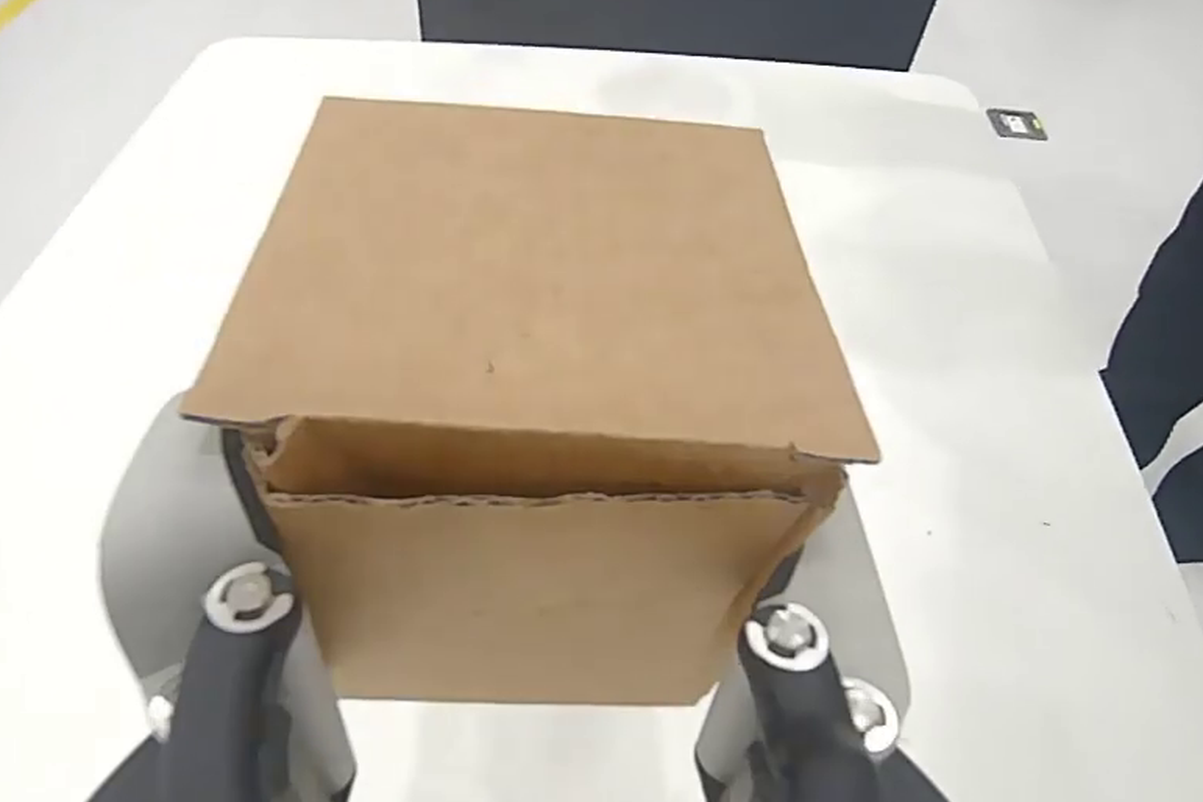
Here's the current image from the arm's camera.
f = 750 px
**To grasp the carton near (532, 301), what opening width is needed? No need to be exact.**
8 cm

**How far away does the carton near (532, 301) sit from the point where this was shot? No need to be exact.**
10 cm

